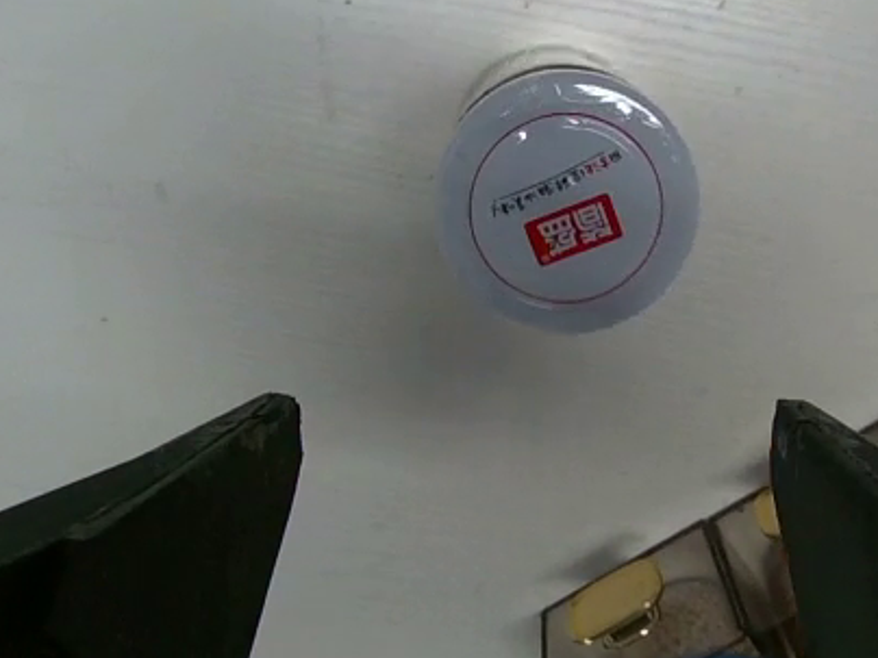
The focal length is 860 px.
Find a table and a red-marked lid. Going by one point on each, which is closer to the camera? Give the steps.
Table: at (101, 53), depth ≈ 26.6 cm
Red-marked lid: at (568, 220), depth ≈ 19.5 cm
Compare the depths: 19.5 < 26.6
Closer: red-marked lid
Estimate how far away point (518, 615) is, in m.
0.350
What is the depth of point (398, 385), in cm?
31.1
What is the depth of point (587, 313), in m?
0.204
